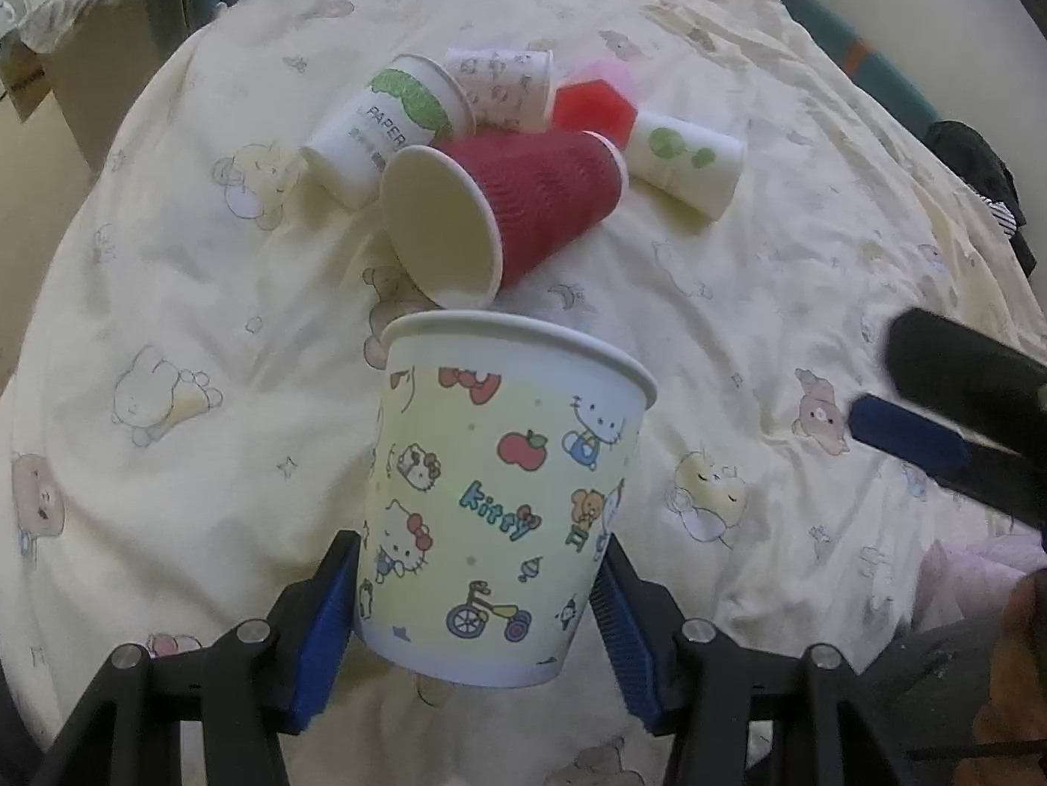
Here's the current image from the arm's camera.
1. Is the width of the cartoon-print paper cup at x=492, y=497 greater than 3.5 inches? True or false?
False
2. Without touching the camera, which way should the white green-dotted cup at x=687, y=158 be moved sideways so that it's centred horizontally in the frame?
Left
3. Across the image, toward the white green-dotted cup at x=687, y=158, which way does the cartoon-print paper cup at x=492, y=497 need to go? Left or right?
Right
4. Moving the small patterned cup at x=509, y=83 horizontally to reach the white green-dotted cup at x=687, y=158: right or left?
Right
5. In comparison with the white green-dotted cup at x=687, y=158, is the red ribbed cup at x=509, y=207 positioned left or right in the photo?
Left
6. If the robot picked up the cartoon-print paper cup at x=492, y=497 and set it down at the red ribbed cup at x=509, y=207, would the object move farther from the camera or closer to the camera?
Farther
